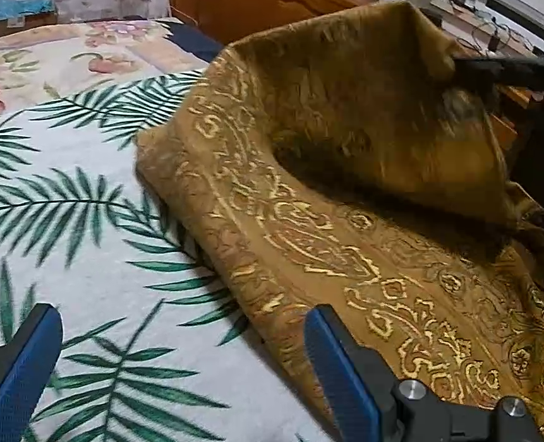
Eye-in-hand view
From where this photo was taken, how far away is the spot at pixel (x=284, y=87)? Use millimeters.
approximately 250 millimeters
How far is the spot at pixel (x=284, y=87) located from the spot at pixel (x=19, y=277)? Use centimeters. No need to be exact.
approximately 20 centimeters
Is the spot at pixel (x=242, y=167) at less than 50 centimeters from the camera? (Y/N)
Y
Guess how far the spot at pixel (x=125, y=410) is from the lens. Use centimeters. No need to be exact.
approximately 14 centimeters
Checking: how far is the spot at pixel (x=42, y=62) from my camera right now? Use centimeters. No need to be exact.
approximately 88 centimeters
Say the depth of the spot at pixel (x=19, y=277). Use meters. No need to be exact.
approximately 0.16 meters
